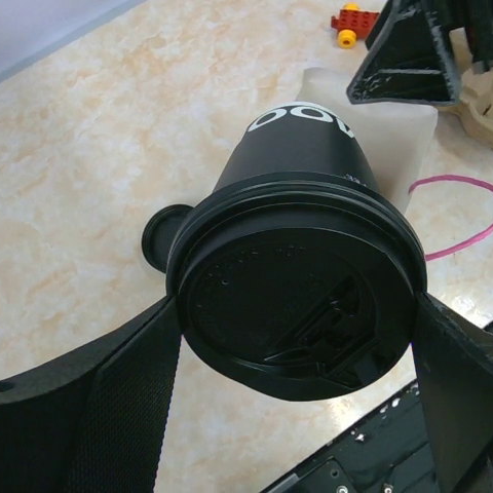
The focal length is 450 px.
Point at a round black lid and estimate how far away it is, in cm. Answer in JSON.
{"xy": [295, 274], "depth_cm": 13.2}
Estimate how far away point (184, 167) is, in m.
0.634
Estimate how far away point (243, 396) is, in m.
0.552
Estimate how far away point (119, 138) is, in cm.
65.0
